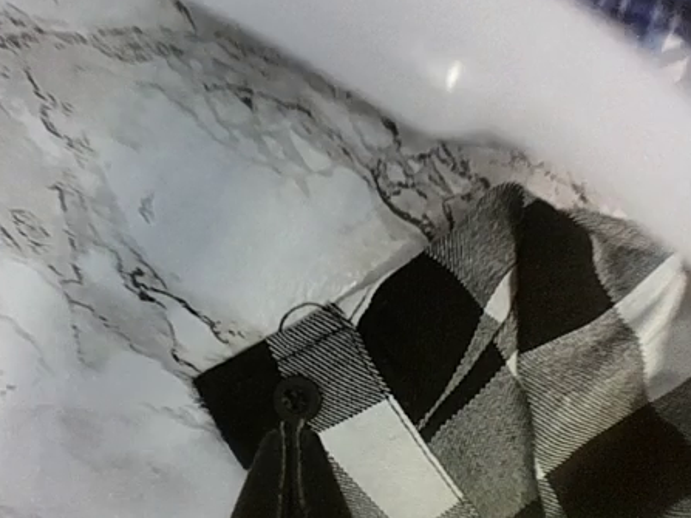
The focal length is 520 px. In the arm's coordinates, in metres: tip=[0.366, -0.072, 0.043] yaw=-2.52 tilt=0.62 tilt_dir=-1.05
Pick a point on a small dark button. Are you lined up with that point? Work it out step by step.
Small dark button: at (297, 395)
Where the gripper would land, going straight down: (285, 414)
Gap right in the image ≈ 0.003 m
Gap up in the image ≈ 0.005 m
Image right, in the arm's axes = (cos(yaw), sin(yaw)) = (cos(-2.52), sin(-2.52)) = (-0.813, -0.582)
Image up, in the arm's axes = (-sin(yaw), cos(yaw)) = (0.582, -0.813)
Move = gap right × image right + gap up × image up = 0.003 × (-0.813, -0.582) + 0.005 × (0.582, -0.813) = (0.000, -0.006) m
New position = tip + move = (0.366, -0.072) + (0.000, -0.006) = (0.366, -0.078) m
Distance to move = √(0.000² + (-0.006)²) = 0.006 m
Lined up (within 0.02 m)? 0.006 < 0.02, so yes
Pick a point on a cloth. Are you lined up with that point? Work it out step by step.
Cloth: at (537, 381)
Where the gripper would land, going straight down: (285, 414)
Gap right in the image ≈ 0.066 m
Gap up in the image ≈ 0.004 m
Image right, in the arm's axes = (cos(yaw), sin(yaw)) = (cos(-2.52), sin(-2.52)) = (-0.813, -0.582)
Image up, in the arm's axes = (-sin(yaw), cos(yaw)) = (0.582, -0.813)
Move = gap right × image right + gap up × image up = 0.066 × (-0.813, -0.582) + 0.004 × (0.582, -0.813) = (-0.051, -0.042) m
New position = tip + move = (0.366, -0.072) + (-0.051, -0.042) = (0.315, -0.114) m
Distance to move = √((-0.051)² + (-0.042)²) = 0.066 m
Lined up (within 0.02 m)? 0.066 ≥ 0.02, so no
